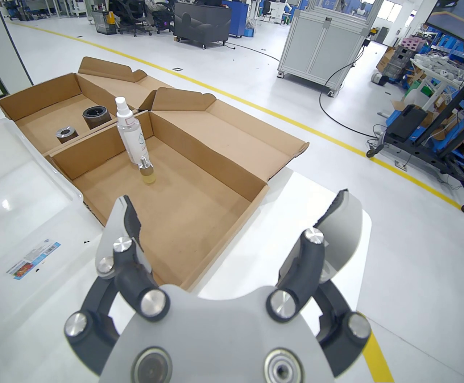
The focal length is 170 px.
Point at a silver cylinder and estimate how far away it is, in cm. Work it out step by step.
Position in the image: (66, 133)
Endpoints: (57, 138), (74, 129)
Size in pixels = sqrt((74 - 57)**2 + (138 - 129)**2) = 19 px
True size ~ 3.7 cm
Distance from the camera = focal length * true size / size in pixels = 170 * 3.7 / 19 = 33.1 cm
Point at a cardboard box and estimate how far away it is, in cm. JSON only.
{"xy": [215, 157], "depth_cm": 35.2}
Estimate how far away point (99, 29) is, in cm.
333.5
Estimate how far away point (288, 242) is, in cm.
31.0
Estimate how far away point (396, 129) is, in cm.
153.4
